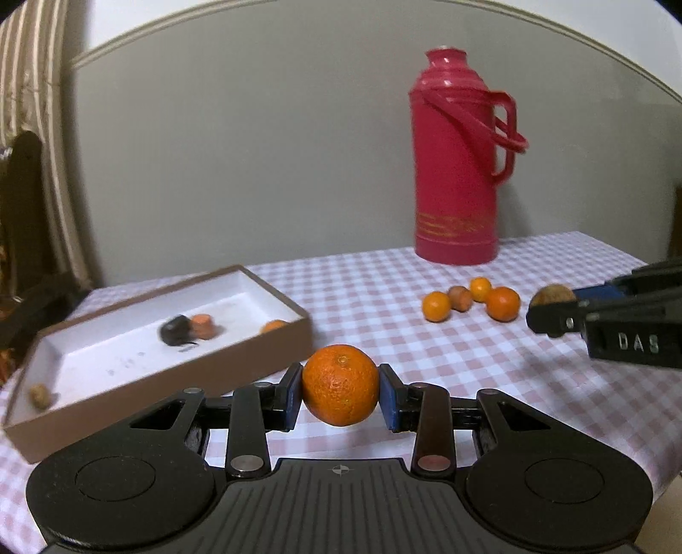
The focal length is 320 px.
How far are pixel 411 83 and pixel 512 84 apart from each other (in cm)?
23.9

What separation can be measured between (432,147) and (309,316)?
336mm

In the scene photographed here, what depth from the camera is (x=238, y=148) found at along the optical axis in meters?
0.528

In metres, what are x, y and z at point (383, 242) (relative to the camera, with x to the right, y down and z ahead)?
(0.085, -0.102, 0.627)

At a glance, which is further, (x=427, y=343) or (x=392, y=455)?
(x=427, y=343)

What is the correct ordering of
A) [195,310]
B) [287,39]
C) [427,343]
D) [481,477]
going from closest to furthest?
[481,477] → [427,343] → [195,310] → [287,39]

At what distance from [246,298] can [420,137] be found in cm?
36.6

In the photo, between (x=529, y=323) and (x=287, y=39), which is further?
(x=287, y=39)

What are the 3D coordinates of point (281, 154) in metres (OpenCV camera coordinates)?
(-0.109, -0.256, 0.542)

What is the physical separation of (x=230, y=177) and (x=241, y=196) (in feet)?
0.139

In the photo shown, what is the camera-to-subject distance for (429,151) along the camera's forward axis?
452mm

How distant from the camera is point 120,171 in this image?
511 mm

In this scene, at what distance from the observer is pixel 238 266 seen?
1.462ft

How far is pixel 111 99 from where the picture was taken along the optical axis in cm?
44.1

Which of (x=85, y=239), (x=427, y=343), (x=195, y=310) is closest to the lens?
(x=427, y=343)

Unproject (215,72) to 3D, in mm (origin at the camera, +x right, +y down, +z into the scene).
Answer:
(-236, -419, 460)

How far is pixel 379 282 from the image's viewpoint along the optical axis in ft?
1.516

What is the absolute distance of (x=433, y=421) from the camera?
3.15 inches

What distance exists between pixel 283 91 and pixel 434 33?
1.087 ft

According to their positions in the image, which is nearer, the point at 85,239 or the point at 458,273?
the point at 458,273

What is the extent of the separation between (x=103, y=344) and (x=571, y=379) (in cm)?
54.4

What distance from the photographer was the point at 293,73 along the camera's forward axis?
1.575 ft

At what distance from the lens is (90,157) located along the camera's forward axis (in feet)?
1.584
